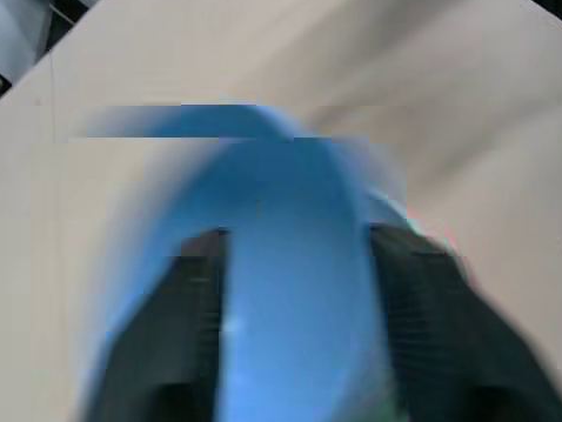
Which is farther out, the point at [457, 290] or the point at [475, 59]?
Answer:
the point at [475, 59]
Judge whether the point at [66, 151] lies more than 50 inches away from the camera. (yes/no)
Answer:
no
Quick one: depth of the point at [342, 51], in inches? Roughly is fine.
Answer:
It's 13 inches away.
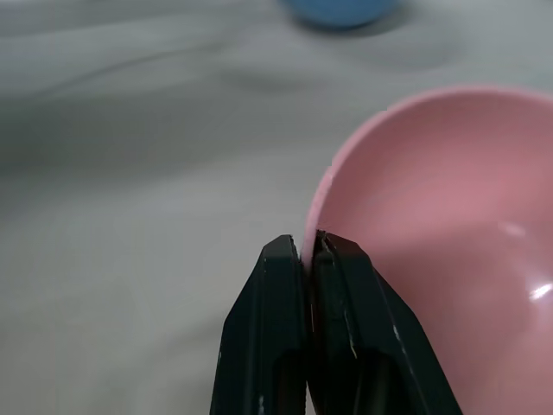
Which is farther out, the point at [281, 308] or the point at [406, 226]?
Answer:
the point at [406, 226]
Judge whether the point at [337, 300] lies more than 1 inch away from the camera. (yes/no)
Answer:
yes
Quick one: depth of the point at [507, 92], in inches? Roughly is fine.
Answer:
It's 4 inches away.
